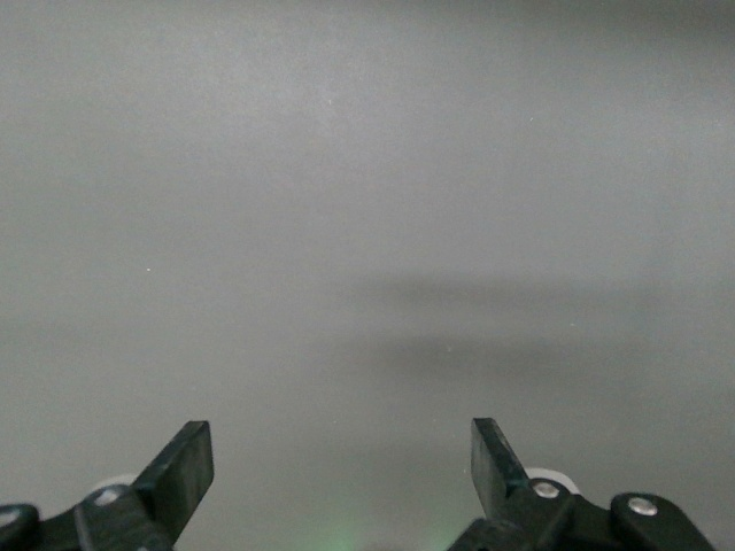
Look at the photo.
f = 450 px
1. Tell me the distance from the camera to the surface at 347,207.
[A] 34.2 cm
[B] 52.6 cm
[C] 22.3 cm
B
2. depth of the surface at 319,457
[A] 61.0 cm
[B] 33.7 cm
A
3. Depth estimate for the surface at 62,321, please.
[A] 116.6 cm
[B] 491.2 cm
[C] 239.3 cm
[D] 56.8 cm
D
